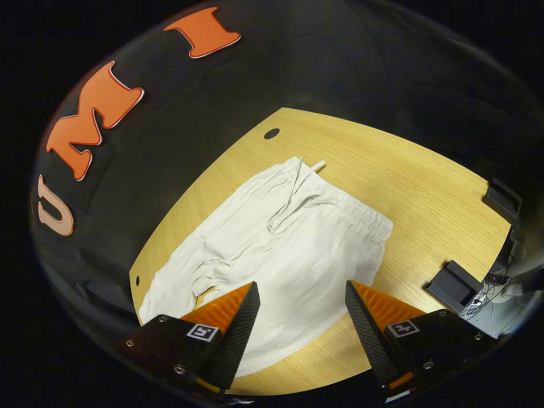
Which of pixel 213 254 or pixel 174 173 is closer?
pixel 213 254

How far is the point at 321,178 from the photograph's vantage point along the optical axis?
308 millimetres

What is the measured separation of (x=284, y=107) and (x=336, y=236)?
1.727ft

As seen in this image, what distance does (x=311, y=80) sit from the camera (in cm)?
47.6

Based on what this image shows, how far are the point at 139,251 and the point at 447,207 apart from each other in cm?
111.9

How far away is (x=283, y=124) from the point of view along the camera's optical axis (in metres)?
0.494

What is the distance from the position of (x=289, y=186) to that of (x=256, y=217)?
3.63 inches

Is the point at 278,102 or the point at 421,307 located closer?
the point at 421,307

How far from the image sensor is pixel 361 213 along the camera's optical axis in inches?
9.68

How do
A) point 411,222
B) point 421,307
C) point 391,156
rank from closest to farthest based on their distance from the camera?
point 421,307 < point 411,222 < point 391,156

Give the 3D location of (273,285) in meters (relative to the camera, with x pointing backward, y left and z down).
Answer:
(-0.258, -0.001, 0.140)

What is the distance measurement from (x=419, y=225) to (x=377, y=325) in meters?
0.195

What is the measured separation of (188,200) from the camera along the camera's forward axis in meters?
0.579

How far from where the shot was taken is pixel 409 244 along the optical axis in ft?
0.618

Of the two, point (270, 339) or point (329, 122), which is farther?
point (329, 122)

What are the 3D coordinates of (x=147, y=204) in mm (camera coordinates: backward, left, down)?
(-562, 449, -10)

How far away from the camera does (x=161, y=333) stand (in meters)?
0.055

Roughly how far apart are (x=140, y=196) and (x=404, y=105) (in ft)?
3.328

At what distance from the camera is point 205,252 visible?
0.385 m

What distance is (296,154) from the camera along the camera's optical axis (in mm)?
395

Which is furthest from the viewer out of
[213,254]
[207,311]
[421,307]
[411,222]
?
[213,254]

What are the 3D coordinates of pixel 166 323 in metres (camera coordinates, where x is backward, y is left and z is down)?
(-0.065, 0.058, 0.067)

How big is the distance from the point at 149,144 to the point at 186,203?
0.256 meters
